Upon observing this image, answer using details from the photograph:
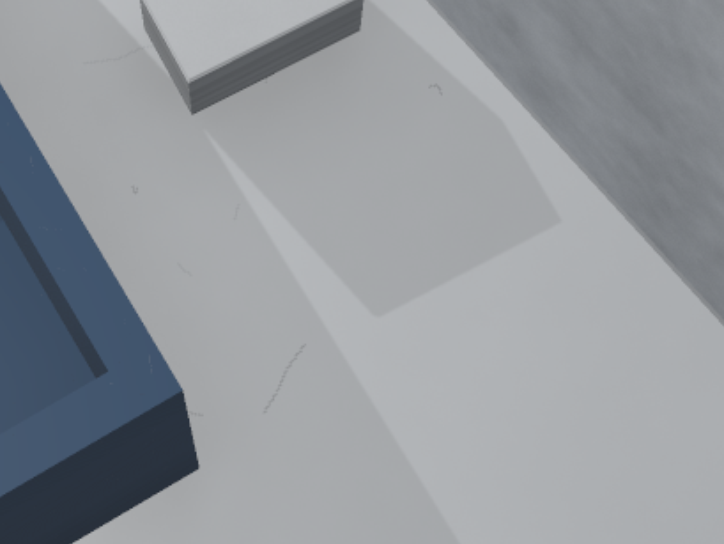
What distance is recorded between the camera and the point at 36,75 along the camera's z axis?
63.6 centimetres

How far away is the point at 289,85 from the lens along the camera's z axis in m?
0.639

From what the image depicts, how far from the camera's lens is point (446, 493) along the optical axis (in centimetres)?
61.0

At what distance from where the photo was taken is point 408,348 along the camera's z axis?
62.0 centimetres

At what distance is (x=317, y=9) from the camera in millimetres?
612

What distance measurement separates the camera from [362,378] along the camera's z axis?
0.617m

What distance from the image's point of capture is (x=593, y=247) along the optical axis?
630 millimetres

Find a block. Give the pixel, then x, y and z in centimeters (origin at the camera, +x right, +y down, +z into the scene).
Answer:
(252, 9), at (-3.2, -7.8, 61.1)
